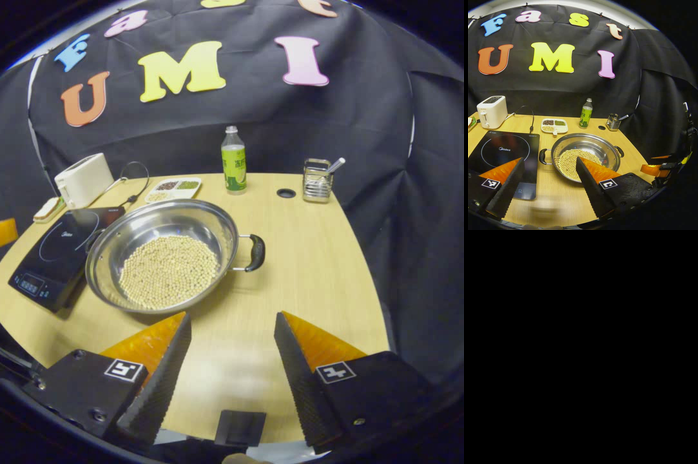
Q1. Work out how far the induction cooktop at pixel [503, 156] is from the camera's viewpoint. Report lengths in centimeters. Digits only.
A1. 23.3

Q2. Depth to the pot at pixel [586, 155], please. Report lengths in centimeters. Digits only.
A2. 40.0

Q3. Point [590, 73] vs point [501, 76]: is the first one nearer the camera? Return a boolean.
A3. False

